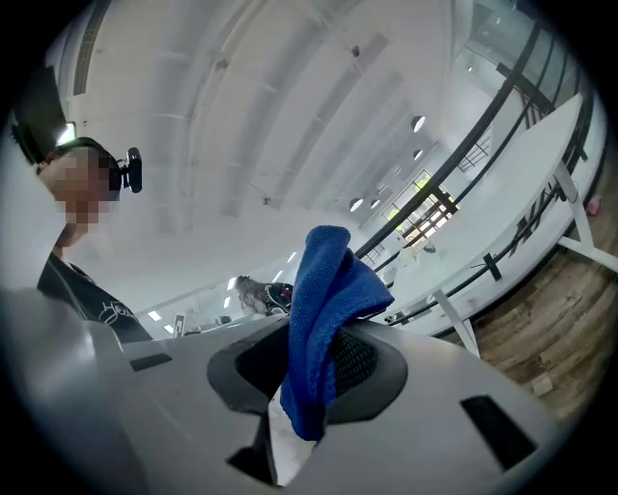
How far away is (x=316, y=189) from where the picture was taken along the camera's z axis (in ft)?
15.119

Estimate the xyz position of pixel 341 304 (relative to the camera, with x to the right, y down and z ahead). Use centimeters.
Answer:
(2.3, 3.9, 9.3)

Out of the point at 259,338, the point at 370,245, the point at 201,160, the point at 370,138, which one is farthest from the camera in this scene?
the point at 370,138

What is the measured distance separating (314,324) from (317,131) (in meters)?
3.943

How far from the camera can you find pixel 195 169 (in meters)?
1.880

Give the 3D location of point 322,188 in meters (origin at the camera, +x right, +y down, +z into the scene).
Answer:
(0.486, -1.955, 4.680)

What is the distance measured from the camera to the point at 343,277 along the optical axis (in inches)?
4.07

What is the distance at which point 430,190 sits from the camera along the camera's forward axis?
790mm

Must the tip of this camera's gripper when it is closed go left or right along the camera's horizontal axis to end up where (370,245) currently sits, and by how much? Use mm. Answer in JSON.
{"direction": "right", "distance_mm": 532}

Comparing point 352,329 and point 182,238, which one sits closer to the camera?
point 352,329

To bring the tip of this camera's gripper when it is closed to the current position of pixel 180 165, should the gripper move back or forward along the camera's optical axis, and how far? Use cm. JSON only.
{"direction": "forward", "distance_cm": 149.9}

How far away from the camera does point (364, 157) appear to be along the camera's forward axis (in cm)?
430.7

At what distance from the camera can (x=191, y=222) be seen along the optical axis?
100.67 inches

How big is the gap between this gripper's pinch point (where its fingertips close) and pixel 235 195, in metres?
3.479

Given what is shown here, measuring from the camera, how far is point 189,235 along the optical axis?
2.711 meters

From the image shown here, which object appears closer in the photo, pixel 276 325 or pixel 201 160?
pixel 276 325

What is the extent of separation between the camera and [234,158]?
2.268 m

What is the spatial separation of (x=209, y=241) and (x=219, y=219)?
561 millimetres

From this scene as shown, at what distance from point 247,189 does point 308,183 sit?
6.363 feet

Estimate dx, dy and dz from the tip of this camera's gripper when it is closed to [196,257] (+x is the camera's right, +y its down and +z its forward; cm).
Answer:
(-245.7, 19.8, 267.6)

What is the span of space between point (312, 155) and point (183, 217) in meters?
3.284

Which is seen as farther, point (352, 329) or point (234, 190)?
point (234, 190)

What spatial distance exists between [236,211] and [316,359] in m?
3.806

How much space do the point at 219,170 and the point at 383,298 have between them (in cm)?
306.3

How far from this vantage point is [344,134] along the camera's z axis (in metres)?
3.316

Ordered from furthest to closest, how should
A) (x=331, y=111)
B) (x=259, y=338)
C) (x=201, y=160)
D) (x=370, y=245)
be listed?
1. (x=331, y=111)
2. (x=201, y=160)
3. (x=370, y=245)
4. (x=259, y=338)

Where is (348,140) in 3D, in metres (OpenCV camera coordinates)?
(1.156, -3.012, 3.550)
